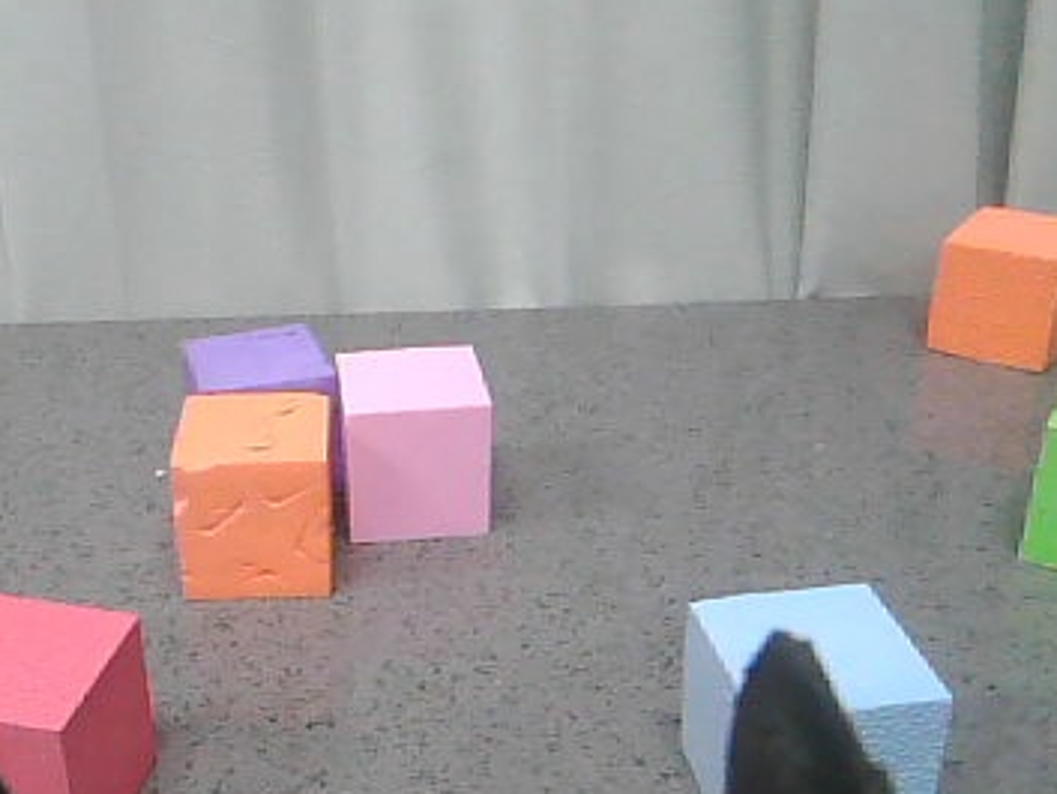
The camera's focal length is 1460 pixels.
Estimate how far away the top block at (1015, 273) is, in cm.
74.9
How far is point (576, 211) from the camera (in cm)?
80.9
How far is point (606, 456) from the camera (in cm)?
67.8
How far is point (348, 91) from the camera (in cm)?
77.8
